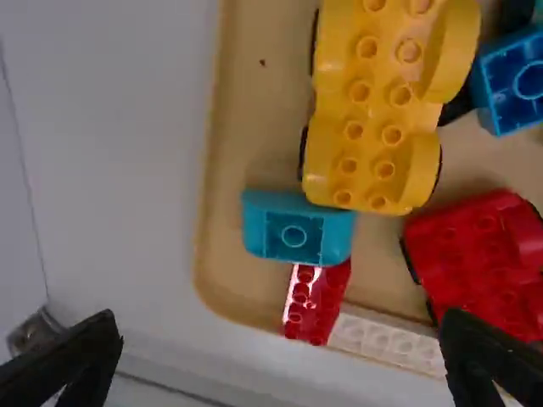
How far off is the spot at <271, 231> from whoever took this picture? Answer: Approximately 17.9 centimeters.
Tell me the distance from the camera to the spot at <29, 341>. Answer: Approximately 29.9 centimeters.
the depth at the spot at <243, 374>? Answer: Approximately 28.2 centimeters.
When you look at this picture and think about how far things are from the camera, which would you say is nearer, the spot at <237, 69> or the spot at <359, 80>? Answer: The spot at <359, 80>.
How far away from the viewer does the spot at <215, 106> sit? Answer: Approximately 17.0 centimeters.
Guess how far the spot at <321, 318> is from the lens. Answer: Approximately 20.6 centimeters.
